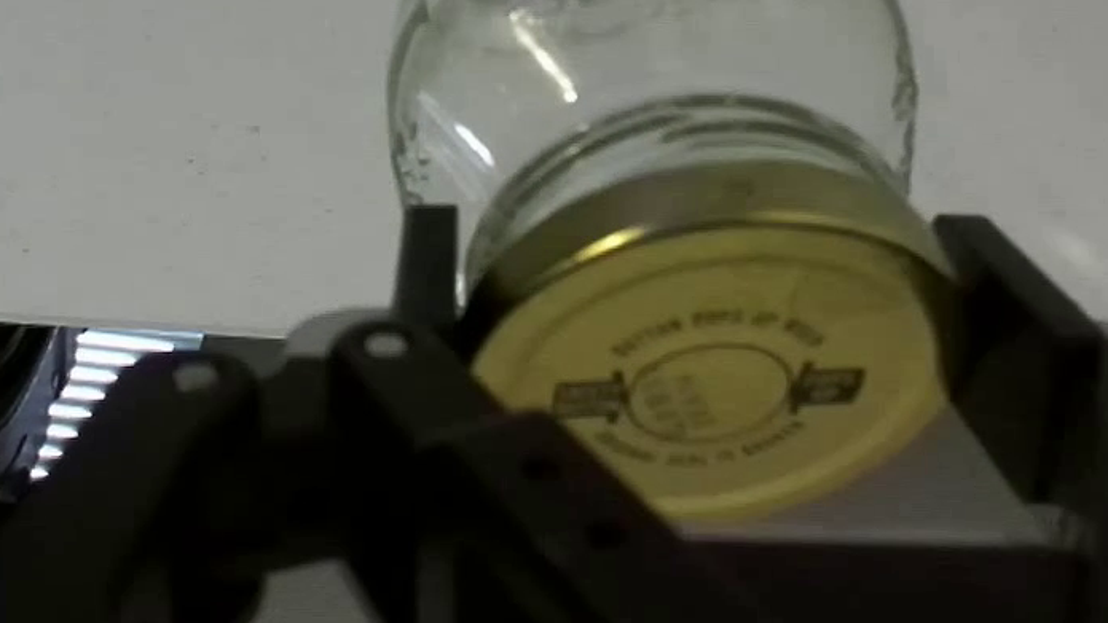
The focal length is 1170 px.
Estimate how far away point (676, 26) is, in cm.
16.2
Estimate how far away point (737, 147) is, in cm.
14.4
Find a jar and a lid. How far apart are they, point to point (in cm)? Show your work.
Jar: at (651, 91), depth ≈ 15.5 cm
Lid: at (707, 306), depth ≈ 14.0 cm
Difference across the image ≈ 2.7 cm
Depth difference = 15.5 − 14.0 = 1.5 cm
Straight-line distance = √(difference across the image² + depth difference²) = √(2.7² + 1.5²) = 3.1 cm
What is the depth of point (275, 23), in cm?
31.6
